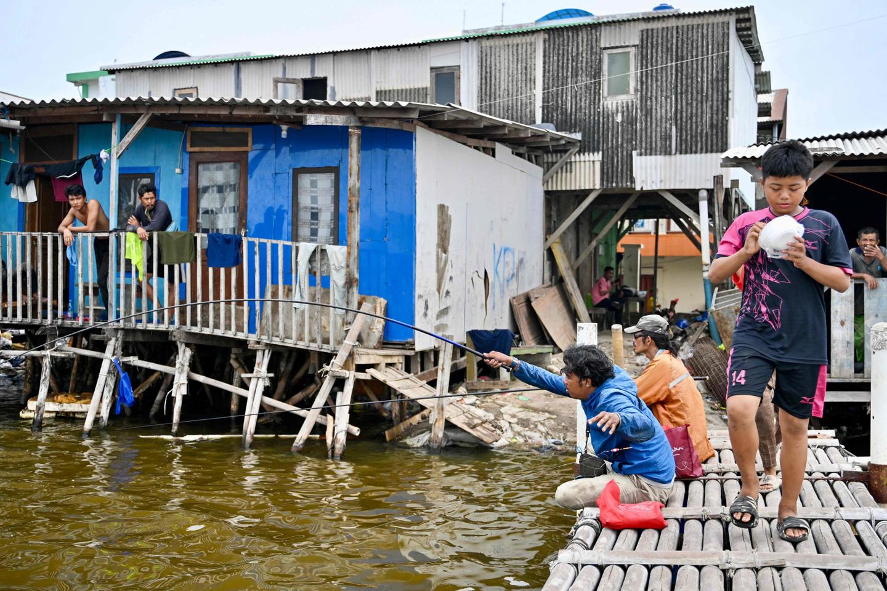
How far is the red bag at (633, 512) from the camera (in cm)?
480.9
